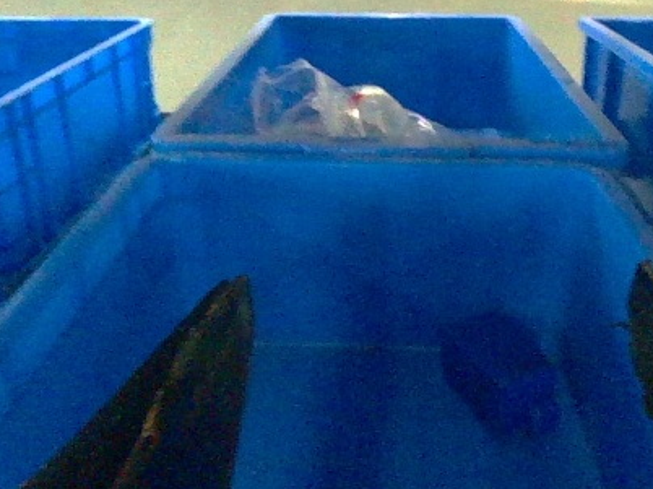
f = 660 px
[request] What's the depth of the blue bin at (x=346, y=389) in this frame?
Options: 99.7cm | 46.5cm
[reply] 46.5cm
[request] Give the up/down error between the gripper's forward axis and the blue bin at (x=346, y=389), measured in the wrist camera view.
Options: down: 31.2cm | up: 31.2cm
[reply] down: 31.2cm
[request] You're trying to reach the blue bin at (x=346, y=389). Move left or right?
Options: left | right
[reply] left
